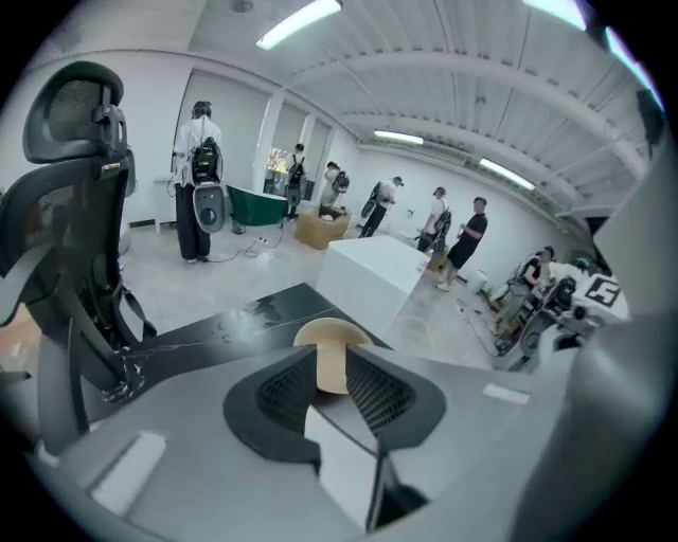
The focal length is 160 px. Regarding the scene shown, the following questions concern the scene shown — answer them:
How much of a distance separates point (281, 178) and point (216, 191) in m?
2.698

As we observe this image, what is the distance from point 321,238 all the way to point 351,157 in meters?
3.415

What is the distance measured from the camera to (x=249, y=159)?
2.685 m

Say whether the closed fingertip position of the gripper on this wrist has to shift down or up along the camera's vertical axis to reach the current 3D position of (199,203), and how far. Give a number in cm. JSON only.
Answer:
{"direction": "up", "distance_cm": 61.9}

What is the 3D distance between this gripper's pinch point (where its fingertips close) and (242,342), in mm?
207

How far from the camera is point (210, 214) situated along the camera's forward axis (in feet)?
4.197

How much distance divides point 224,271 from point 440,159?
468.9 cm

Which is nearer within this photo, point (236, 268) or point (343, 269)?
point (343, 269)

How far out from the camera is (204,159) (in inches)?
38.89

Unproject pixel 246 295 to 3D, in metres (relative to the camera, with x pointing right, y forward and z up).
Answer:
(-0.782, 1.294, -0.258)

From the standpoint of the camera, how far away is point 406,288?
3.256 ft

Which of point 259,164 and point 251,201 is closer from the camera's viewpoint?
point 251,201

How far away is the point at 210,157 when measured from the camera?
3.340ft

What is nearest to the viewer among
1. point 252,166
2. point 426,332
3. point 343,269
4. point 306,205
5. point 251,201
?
point 343,269

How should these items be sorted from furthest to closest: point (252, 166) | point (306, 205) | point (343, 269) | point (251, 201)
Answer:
point (306, 205)
point (252, 166)
point (251, 201)
point (343, 269)

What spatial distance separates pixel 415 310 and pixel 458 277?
2535 millimetres

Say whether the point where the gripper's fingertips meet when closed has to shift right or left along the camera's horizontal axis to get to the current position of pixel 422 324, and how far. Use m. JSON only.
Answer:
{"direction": "right", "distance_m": 0.984}

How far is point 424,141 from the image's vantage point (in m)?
2.688

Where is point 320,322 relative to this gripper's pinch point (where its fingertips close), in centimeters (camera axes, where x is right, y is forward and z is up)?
(-3.2, 14.5, -3.9)

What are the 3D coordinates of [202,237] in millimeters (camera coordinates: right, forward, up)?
(-1390, 1392, 305)

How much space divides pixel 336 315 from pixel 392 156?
4885mm

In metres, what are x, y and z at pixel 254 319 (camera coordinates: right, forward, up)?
(-0.148, 0.270, -0.097)

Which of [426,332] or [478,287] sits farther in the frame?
[478,287]

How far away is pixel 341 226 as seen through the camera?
2.747 m

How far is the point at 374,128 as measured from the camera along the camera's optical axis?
315.3 cm

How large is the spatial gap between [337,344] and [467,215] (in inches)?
170.62

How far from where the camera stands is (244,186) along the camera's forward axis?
2.922 meters
